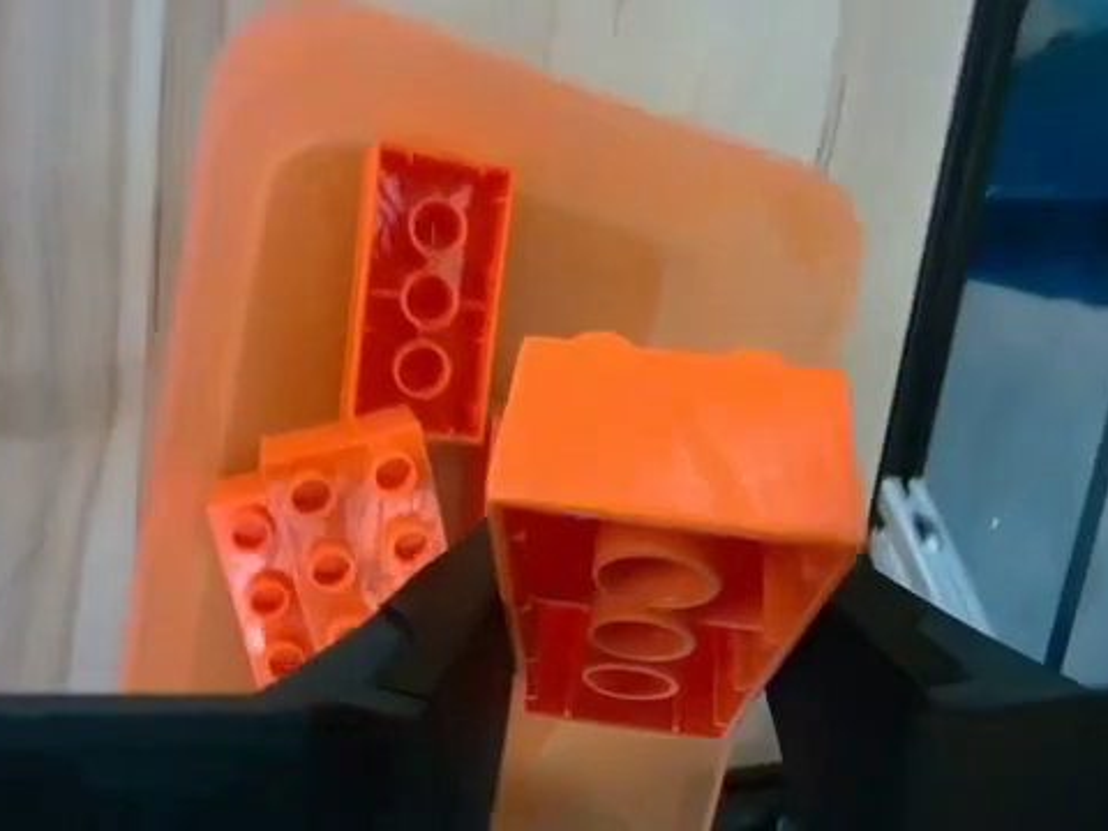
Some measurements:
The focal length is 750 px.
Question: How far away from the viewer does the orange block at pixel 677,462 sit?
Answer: 2.6 inches

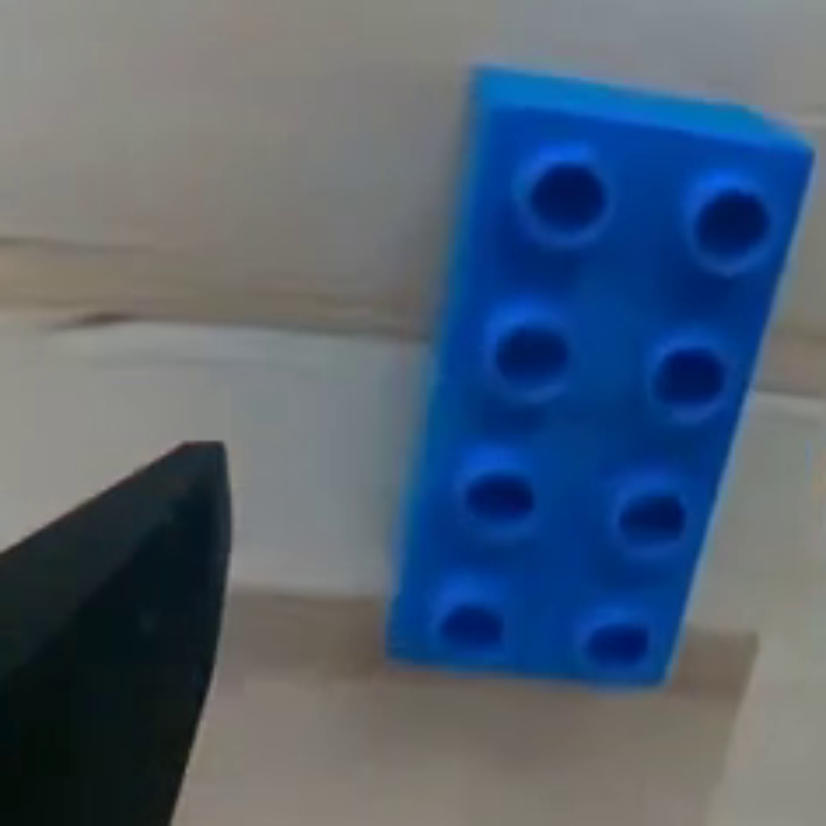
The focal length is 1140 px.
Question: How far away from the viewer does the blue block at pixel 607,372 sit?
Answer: 5.0 inches

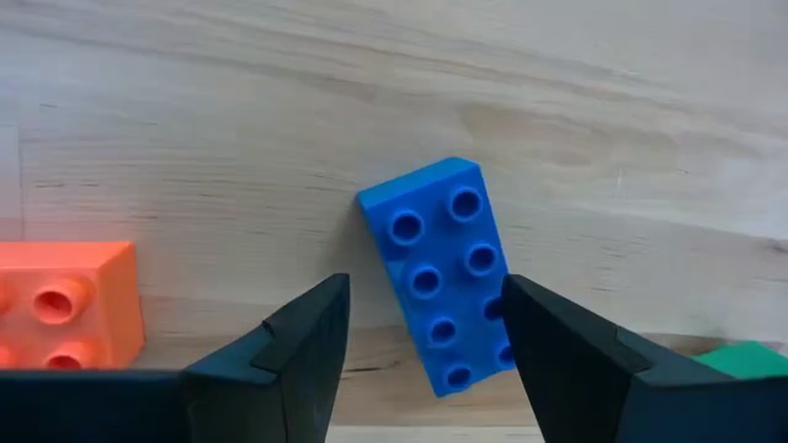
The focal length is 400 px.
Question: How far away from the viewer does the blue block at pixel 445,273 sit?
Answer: 4.3 inches

